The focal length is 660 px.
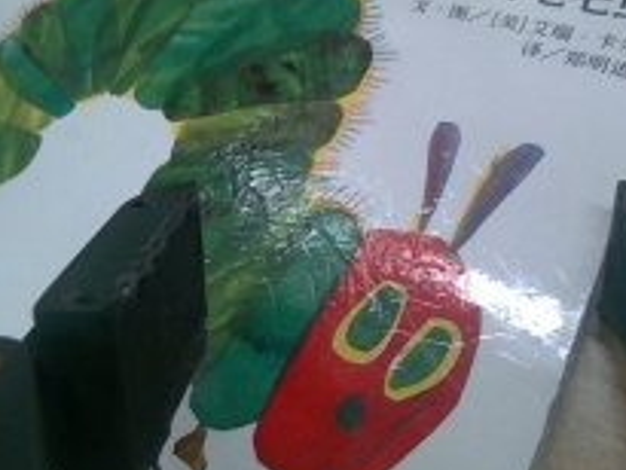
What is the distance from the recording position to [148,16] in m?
0.154

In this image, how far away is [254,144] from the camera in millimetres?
125

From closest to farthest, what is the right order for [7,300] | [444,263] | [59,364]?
1. [59,364]
2. [444,263]
3. [7,300]

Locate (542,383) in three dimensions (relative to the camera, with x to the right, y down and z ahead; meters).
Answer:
(0.034, 0.022, 0.098)

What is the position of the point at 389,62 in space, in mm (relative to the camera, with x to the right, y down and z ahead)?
(15, -34, 128)

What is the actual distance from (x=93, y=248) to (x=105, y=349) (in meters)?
0.015

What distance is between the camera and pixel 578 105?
0.113 metres

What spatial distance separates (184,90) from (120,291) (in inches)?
3.06

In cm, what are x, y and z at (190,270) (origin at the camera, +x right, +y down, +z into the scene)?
(-1.6, 0.4, 8.9)

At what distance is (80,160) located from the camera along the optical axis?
132mm

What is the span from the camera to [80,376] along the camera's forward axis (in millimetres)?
69

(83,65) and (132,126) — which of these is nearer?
(132,126)

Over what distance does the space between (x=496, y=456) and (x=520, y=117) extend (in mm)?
58

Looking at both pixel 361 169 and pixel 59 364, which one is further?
pixel 361 169

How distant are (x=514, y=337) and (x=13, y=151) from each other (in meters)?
0.113

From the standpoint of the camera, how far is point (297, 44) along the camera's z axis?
137 millimetres

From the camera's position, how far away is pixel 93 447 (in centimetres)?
7.1

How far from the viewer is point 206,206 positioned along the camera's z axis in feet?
0.378

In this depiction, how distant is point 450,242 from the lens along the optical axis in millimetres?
96

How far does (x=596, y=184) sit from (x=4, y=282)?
101 millimetres

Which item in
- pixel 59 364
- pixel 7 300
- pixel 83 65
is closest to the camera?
pixel 59 364

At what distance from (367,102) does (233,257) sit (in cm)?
3.9

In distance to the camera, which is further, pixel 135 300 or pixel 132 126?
pixel 132 126
